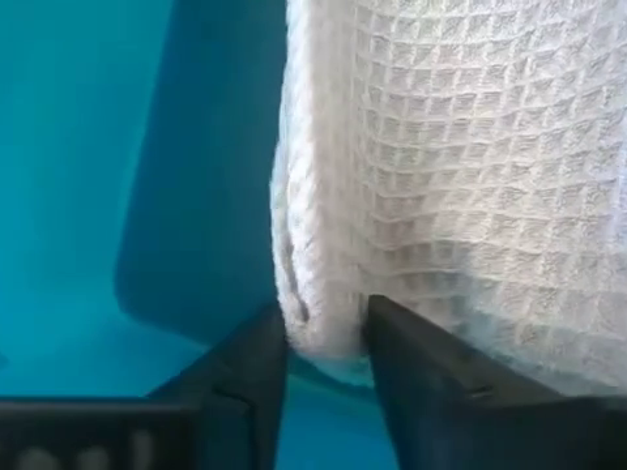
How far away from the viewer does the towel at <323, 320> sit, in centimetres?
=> Estimated at 9.6 centimetres.
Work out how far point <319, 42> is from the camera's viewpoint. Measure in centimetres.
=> The depth is 10.8 centimetres.
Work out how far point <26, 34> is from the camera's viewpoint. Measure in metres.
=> I'd say 0.173 metres.
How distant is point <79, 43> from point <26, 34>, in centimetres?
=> They're about 2.7 centimetres apart.
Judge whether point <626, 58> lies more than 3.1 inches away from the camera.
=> yes
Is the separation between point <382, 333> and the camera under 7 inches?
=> yes
